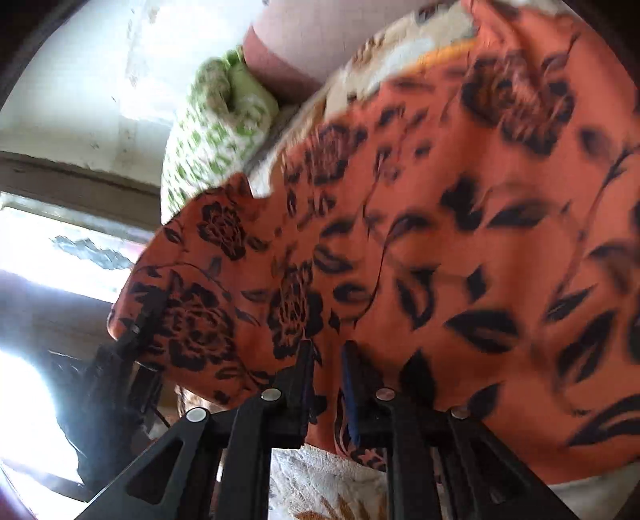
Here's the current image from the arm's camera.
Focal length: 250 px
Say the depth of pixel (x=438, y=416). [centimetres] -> approx. 7 cm
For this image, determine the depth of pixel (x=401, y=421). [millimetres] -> approx. 65 mm
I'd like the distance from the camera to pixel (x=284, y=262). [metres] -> approx. 0.21 m
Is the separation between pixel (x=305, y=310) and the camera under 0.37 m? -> yes
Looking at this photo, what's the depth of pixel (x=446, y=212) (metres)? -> approx. 0.10 m
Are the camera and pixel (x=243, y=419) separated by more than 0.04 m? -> yes
